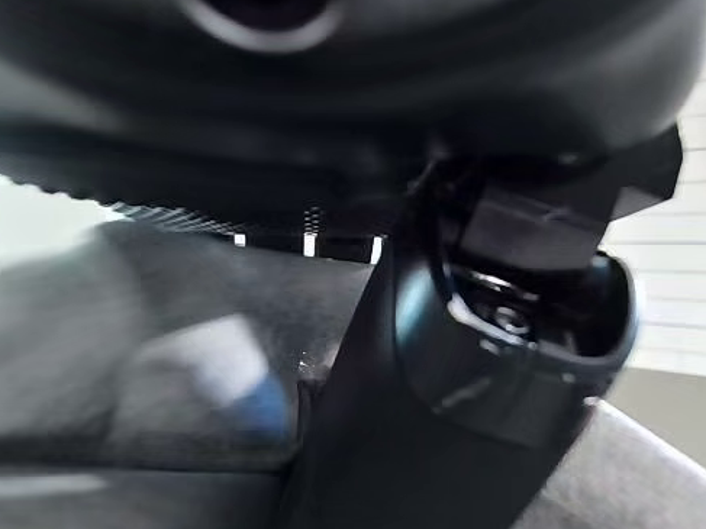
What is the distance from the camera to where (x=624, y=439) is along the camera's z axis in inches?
3.60

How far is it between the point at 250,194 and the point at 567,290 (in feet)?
0.174

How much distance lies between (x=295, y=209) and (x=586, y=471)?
0.253 feet

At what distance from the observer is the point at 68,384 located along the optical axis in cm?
8.2

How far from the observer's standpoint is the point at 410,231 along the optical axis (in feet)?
0.234

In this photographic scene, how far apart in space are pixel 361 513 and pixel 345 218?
0.177 feet

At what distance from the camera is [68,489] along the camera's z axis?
0.256ft

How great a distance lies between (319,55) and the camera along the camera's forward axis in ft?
0.177

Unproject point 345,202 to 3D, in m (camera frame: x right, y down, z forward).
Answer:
(-0.001, -0.010, 0.073)

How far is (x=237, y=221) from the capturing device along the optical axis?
8.0 cm

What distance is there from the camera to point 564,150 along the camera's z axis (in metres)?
0.065

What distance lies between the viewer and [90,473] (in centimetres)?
7.9

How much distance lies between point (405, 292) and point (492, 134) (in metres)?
0.026

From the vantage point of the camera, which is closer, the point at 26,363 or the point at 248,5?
the point at 248,5

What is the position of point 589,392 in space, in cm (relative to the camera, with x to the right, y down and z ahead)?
(3.5, 1.9, 6.5)

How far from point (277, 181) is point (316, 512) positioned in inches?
2.37

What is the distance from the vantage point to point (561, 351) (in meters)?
0.063

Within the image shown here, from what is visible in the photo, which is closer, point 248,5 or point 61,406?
point 248,5

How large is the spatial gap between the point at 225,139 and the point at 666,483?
11.0 cm

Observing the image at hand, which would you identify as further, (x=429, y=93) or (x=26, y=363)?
(x=26, y=363)

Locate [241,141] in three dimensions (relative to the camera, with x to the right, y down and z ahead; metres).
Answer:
(-0.016, -0.017, 0.062)
